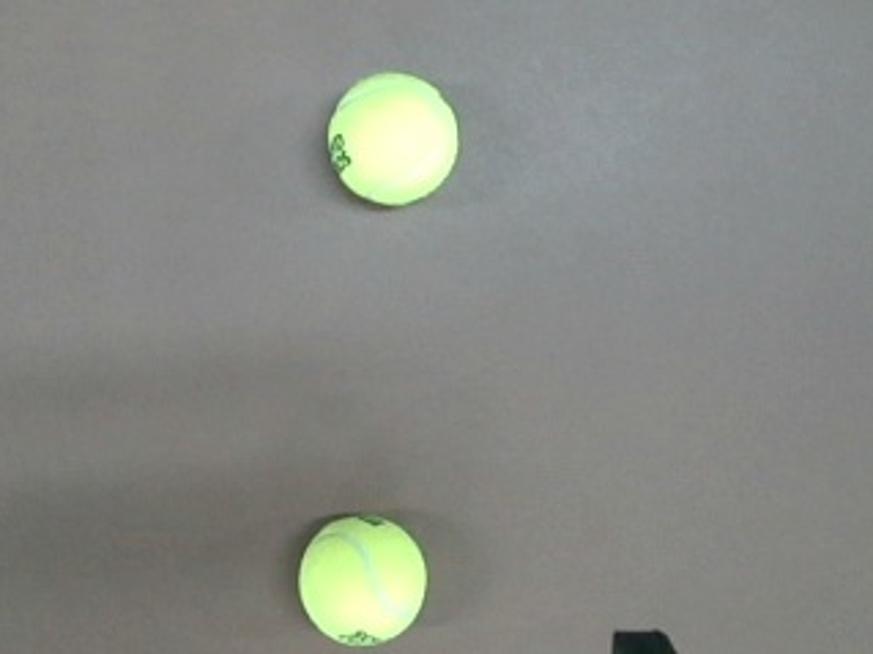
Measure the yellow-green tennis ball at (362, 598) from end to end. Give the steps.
Physical size ≈ 6.5 cm
Opposite edges: (362, 515), (362, 644)
Size in the image = 644 − 515 = 129 px
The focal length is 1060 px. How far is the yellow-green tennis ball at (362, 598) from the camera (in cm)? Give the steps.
Depth = focal length × physical size ÷ size in the image = 1060 × 6.5 ÷ 129 = 53.4 cm
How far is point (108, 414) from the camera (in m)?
0.591
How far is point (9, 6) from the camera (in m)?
0.585
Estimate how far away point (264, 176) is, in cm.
58.8
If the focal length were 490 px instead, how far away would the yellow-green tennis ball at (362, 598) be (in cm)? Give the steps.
Depth = focal length × physical size ÷ size in the image = 490 × 6.5 ÷ 129 = 24.7 cm
